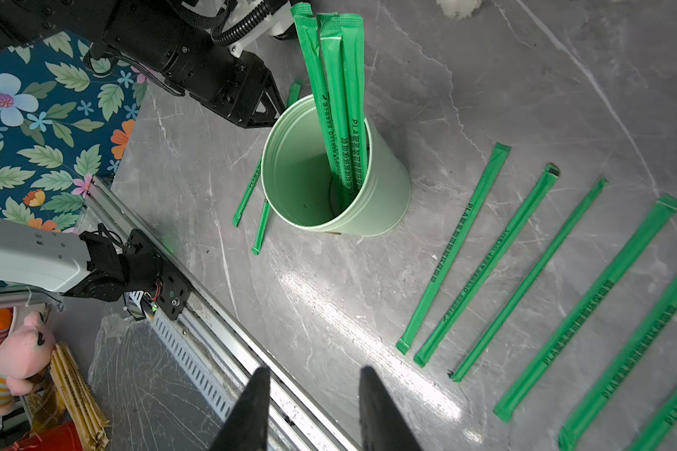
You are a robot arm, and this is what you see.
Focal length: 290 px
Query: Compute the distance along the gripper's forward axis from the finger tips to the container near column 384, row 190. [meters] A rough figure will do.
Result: Approx. 0.17 m.
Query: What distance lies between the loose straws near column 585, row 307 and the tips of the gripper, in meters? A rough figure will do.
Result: Approx. 0.30 m.
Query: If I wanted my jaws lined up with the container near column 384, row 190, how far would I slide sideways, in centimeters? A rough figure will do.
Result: Right by 7 cm.
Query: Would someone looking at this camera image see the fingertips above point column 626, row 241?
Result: No.
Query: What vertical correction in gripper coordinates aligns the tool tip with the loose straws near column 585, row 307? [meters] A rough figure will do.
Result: Down by 0.10 m.
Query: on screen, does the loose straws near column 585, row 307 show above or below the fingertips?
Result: Above.
